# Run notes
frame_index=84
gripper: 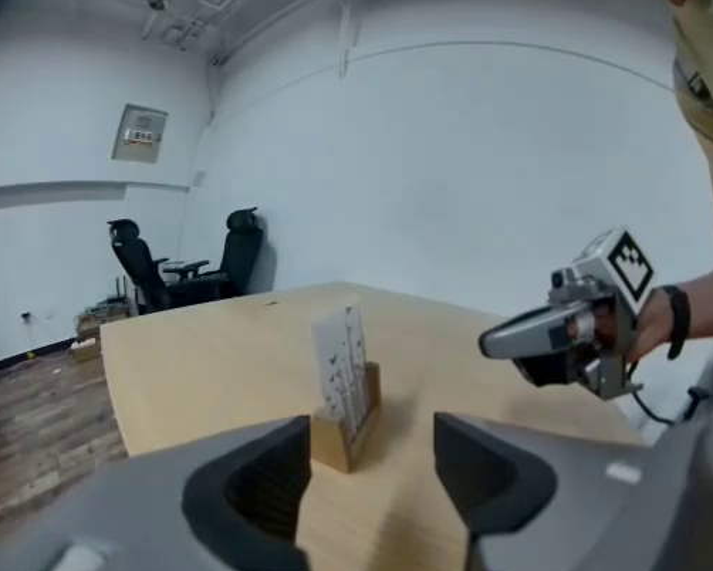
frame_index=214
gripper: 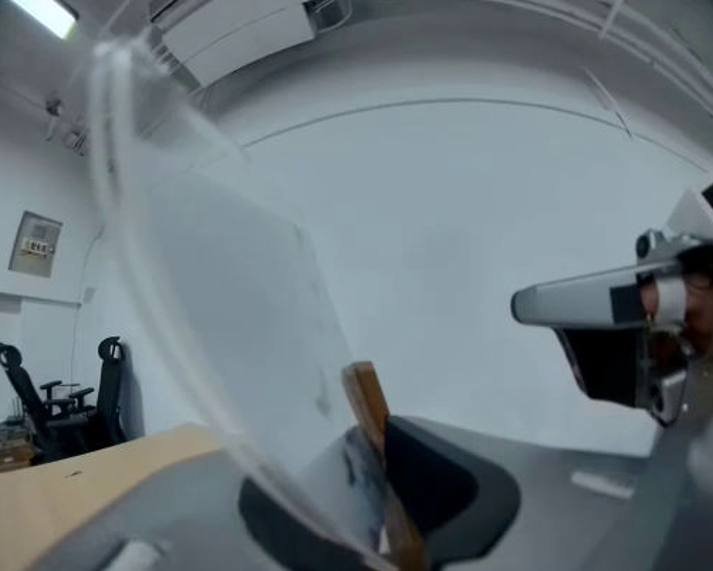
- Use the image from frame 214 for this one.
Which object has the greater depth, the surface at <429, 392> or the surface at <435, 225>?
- The surface at <435, 225>.
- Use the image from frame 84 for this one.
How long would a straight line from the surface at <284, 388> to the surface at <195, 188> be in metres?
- 2.532 m.
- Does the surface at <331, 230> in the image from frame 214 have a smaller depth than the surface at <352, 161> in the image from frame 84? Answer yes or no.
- Yes.
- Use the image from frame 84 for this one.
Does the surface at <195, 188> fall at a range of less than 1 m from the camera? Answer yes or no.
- No.
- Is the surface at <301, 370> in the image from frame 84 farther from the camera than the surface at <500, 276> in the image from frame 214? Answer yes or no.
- No.
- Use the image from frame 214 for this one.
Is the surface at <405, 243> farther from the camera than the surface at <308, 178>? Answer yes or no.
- No.
